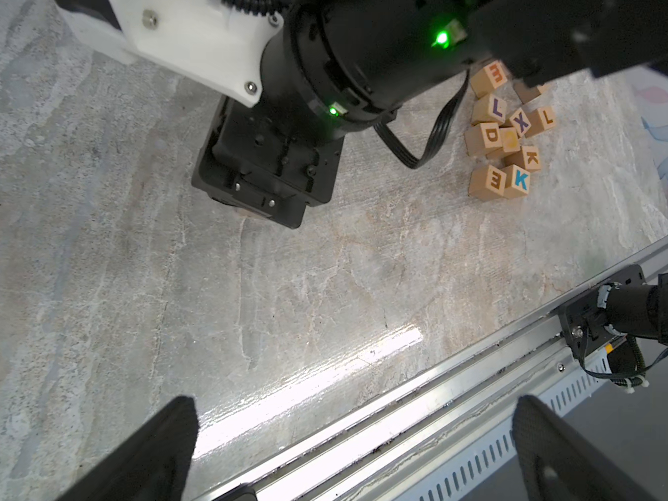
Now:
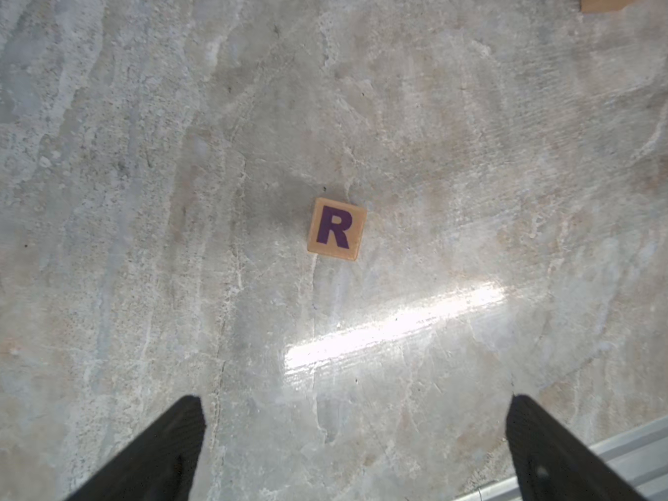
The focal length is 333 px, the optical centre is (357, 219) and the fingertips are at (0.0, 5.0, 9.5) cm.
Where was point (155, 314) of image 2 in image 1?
[111, 263]
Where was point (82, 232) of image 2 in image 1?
[53, 196]
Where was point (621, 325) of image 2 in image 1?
[449, 275]
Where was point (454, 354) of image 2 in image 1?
[343, 294]
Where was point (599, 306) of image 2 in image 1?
[434, 262]
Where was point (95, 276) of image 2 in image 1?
[61, 231]
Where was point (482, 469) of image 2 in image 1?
[369, 385]
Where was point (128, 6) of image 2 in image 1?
[114, 49]
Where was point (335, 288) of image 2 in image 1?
[257, 245]
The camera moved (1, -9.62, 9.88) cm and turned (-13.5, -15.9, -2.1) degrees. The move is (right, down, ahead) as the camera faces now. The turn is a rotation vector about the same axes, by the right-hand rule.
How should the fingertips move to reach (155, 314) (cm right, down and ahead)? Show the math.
In image 1: (111, 263)
Lens distortion: small
With the camera's turn undone = (111, 263) rotated by (13.5, 15.9, 2.1) degrees = (232, 177)
Disparity in y = 177 − 314 = -137 px
Pixels from centre = 177 − 219 = -42 px
Depth = (focal length × move down − pixels from centre × move ahead) ÷ disparity = (333 × (-9.62) − (-42) × 9.88) ÷ (-137) = (-3203.46 − (-414.96)) ÷ (-137) = -2788.5 ÷ (-137) = 20.4 cm
Right of the camera ≈ -12.4 cm
Down from the camera ≈ 5.4 cm
Offset = (right, down, depth) − fingertips = (-12.4, 5.4, 20.4) − (0.0, 5.0, 9.5) = (-12.4, 0.4, 10.9) cm
Between the fingers? no
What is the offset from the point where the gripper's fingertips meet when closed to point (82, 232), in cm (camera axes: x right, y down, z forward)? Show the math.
In image 1: (53, 196)
Lens distortion: small
With the camera's turn undone = (53, 196) rotated by (13.5, 15.9, 2.1) degrees = (185, 117)
Disparity in y = 117 − 232 = -115 px
Pixels from centre = 117 − 219 = -102 px
Depth = (focal length × move down − pixels from centre × move ahead) ÷ disparity = (333 × (-9.62) − (-102) × 9.88) ÷ (-115) = (-3203.46 − (-1007.76)) ÷ (-115) = -2195.7 ÷ (-115) = 19.1 cm
Right of the camera = (x − centre x) × depth ÷ focal length = (82 − 357) × 19.1 ÷ 333 = -15.8 cm
Down from the camera = (y − centre y) × depth ÷ focal length = (232 − 219) × 19.1 ÷ 333 = 0.7 cm
Offset = (right, down, depth) − fingertips = (-15.8, 0.7, 19.1) − (0.0, 5.0, 9.5) = (-15.8, -4.3, 9.6) cm
Between the fingers? no
